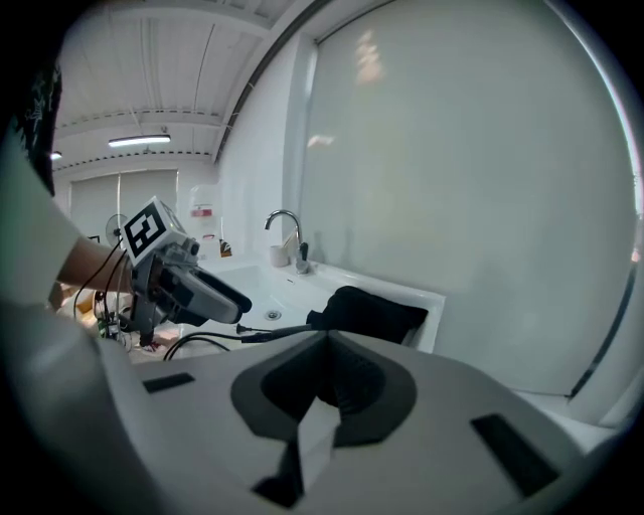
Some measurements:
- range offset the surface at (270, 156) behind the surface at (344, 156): 213 millimetres.
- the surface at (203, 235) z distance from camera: 1127 millimetres.
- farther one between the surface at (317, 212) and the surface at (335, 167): The surface at (317, 212).
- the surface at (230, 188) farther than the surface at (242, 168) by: 430 millimetres.
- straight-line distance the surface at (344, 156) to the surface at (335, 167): 70 millimetres.
